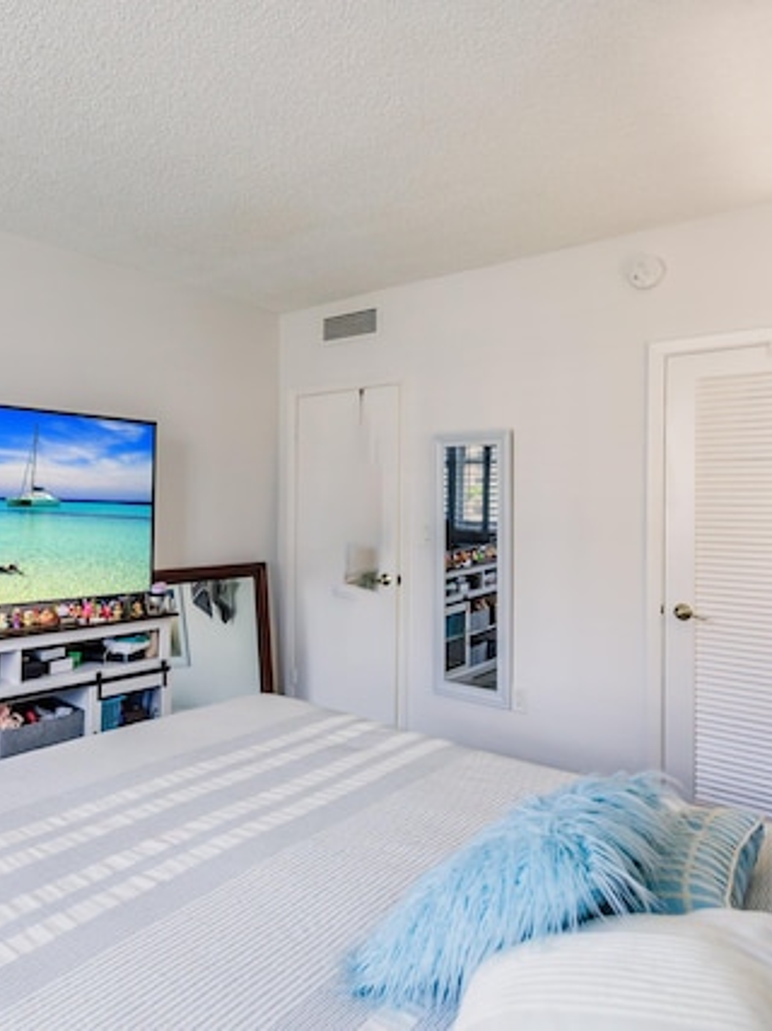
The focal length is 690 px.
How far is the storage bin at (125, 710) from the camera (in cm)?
313.7
